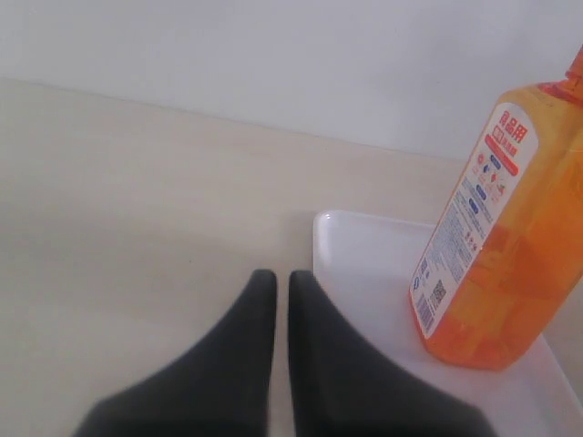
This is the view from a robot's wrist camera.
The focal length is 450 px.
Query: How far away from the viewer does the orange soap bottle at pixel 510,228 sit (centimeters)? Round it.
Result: 28 centimeters
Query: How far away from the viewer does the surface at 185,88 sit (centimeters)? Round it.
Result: 65 centimeters
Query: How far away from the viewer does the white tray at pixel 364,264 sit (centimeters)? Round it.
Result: 44 centimeters
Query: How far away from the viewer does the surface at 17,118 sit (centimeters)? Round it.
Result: 56 centimeters
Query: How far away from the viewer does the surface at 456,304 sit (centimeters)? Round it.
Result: 32 centimeters
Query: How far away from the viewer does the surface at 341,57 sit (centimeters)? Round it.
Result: 62 centimeters
